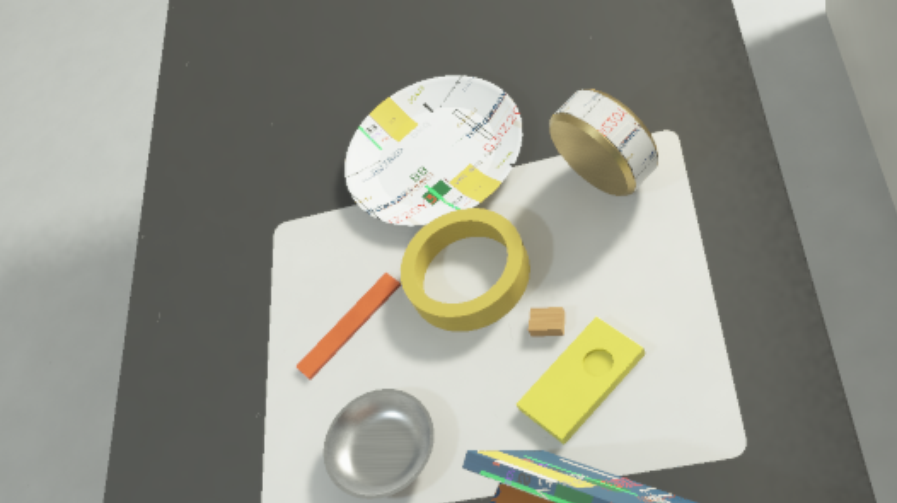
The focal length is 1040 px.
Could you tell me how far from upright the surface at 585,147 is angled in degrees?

0

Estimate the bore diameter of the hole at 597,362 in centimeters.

2

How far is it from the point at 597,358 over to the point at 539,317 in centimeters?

6

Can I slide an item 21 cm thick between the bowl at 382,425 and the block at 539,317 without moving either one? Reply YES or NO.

NO

